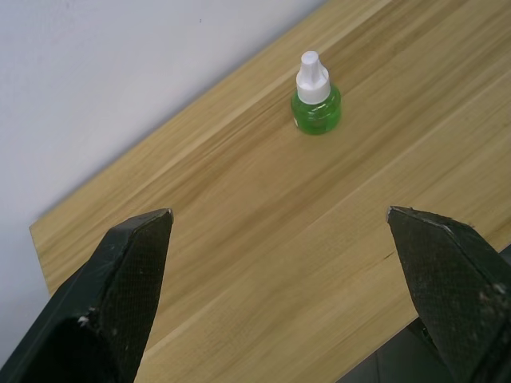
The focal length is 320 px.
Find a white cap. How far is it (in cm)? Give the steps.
Pixel: (313, 79)
Opposite edges: (309, 51), (315, 104)
Apparent span = sqrt((315 - 309)**2 + (104 - 51)**2) = 53 px
Actual span ~ 4.0 cm
Depth = focal length * actual span / apparent span = 320 * 4.0 / 53 = 24.2 cm
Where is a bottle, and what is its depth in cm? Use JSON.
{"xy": [316, 97], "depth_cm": 24.4}
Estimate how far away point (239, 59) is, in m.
0.32
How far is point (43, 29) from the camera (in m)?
0.22
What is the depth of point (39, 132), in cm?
25.7
